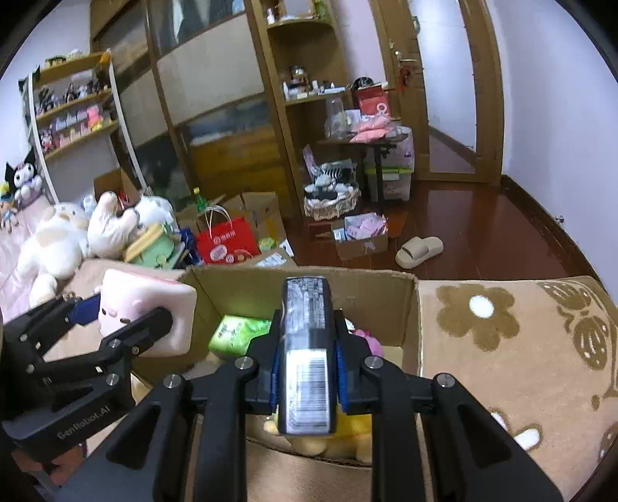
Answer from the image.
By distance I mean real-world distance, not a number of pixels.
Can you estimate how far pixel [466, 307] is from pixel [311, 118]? about 50.3 inches
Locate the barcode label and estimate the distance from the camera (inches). [307, 355], 3.3 inches
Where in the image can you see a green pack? [238, 334]
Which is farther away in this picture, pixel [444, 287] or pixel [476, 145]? pixel [476, 145]
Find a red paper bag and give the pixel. [226, 241]
